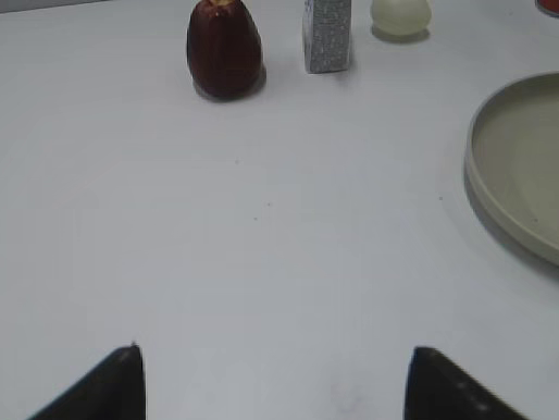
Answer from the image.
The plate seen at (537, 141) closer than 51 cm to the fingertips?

yes

